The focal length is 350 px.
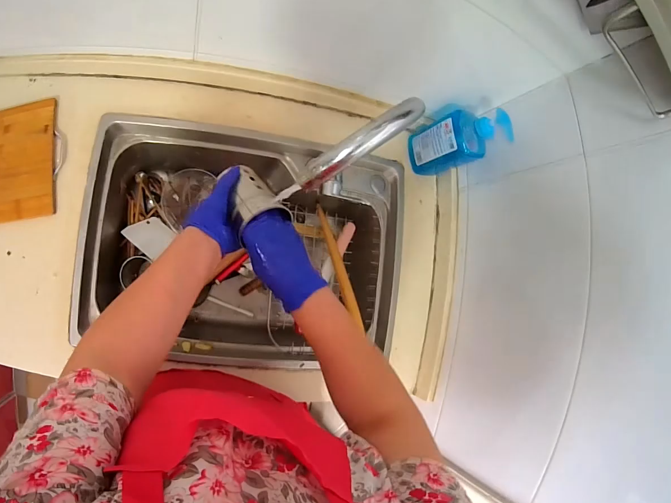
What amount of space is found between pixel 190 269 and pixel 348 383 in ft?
0.74

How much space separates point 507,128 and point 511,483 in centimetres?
58.9

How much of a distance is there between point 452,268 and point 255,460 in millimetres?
583

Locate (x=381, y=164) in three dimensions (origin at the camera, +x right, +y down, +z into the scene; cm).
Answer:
(10.1, -18.0, 71.5)

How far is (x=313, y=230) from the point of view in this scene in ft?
2.47

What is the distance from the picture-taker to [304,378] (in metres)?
0.61

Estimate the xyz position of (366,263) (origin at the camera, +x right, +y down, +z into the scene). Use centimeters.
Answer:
(6.6, 2.5, 73.5)

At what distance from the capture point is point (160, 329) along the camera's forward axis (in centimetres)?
31.8

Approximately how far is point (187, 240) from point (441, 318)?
54.4cm

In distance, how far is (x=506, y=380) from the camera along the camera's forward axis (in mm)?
537

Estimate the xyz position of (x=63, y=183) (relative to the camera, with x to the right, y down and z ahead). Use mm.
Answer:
(-462, -122, 456)

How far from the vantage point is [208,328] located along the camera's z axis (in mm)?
734

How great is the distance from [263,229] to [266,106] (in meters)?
0.33

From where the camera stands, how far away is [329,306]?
411mm

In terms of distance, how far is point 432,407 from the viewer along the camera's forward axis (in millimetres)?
676

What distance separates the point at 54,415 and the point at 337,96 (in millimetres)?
666

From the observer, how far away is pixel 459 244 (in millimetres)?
711

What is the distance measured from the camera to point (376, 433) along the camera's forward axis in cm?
34.4
